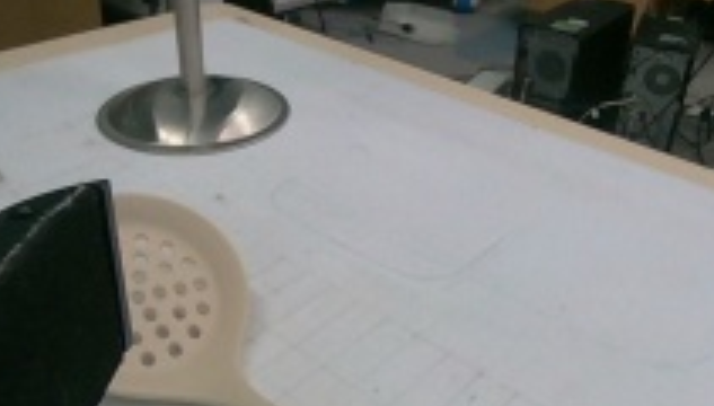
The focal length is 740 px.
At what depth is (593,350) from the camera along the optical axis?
1.191 ft

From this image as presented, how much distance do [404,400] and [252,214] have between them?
17.5 cm

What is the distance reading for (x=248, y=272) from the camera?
411 mm

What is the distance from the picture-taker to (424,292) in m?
0.399

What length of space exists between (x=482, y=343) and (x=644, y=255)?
0.134m

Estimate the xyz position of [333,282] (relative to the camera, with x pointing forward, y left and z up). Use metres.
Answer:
(0.405, 0.012, -0.043)

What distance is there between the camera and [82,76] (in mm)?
651

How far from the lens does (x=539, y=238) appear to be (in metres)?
0.447

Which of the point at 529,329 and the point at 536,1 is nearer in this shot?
the point at 529,329

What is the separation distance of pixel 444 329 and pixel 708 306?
0.149 m

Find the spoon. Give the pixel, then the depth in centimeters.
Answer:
[181, 316], 35.9 centimeters

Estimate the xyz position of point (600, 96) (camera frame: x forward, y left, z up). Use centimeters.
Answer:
(190.5, -64.5, 28.2)

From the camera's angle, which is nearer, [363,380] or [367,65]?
[363,380]

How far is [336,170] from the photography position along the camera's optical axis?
1.683ft

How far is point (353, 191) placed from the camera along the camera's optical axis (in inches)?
19.26

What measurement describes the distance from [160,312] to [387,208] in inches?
6.74

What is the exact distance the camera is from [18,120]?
0.572 metres

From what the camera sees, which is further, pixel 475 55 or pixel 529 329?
pixel 475 55
